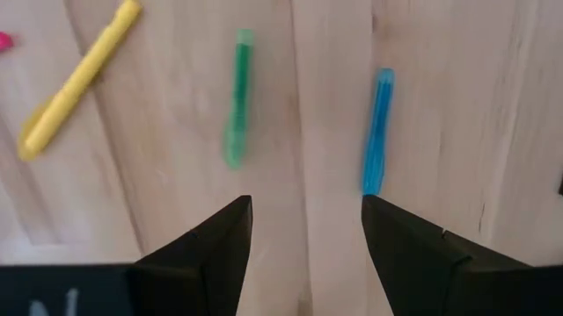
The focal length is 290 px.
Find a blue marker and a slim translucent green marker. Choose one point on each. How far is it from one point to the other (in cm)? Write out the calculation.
Blue marker: at (374, 159), depth ≈ 19.1 cm
Slim translucent green marker: at (235, 131), depth ≈ 19.2 cm
Difference across the image ≈ 9.5 cm
Depth difference = 19.2 − 19.1 = 0.1 cm
Total distance = √(difference across the image² + depth difference²) = √(9.5² + 0.1²) = 9.5 cm
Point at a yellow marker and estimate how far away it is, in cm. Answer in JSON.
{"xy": [41, 125], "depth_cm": 18.7}
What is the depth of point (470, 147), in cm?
19.2
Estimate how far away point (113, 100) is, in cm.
18.9
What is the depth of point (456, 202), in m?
0.205
